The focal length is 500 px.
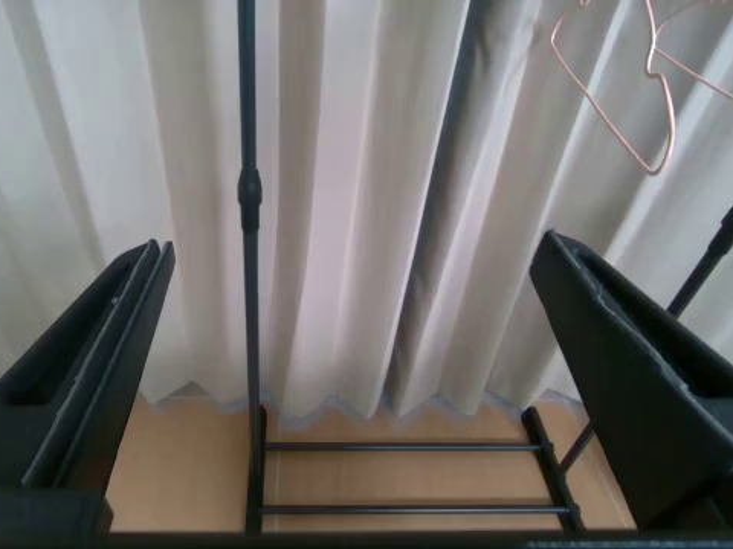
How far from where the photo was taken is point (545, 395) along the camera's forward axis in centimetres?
150.5

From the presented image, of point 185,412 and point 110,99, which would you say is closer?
point 110,99

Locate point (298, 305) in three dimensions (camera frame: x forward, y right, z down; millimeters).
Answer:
(1048, -145, 65)

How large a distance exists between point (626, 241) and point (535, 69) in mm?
511

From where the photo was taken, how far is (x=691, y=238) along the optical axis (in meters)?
1.097

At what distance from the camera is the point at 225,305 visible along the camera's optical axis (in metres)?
1.083

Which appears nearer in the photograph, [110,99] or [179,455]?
[110,99]

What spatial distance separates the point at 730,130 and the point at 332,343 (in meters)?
0.889

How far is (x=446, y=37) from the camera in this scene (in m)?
0.736

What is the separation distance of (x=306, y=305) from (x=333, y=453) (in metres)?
0.450

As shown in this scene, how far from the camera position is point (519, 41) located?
0.767 metres

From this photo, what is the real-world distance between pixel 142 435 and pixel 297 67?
1005 mm

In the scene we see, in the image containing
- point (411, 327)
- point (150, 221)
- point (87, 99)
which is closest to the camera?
point (87, 99)

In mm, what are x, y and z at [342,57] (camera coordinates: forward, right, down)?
(754, -37, -330)

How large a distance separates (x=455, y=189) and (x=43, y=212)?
2.540 feet

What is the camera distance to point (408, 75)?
0.796 metres

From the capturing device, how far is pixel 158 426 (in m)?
1.273

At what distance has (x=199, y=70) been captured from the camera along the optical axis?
749mm

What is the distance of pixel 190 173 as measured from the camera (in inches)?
34.38

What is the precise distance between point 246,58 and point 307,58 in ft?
0.702

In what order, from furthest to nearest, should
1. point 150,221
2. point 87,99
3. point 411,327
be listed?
1. point 411,327
2. point 150,221
3. point 87,99

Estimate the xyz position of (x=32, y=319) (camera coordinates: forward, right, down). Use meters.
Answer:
(1.098, -0.784, 0.106)
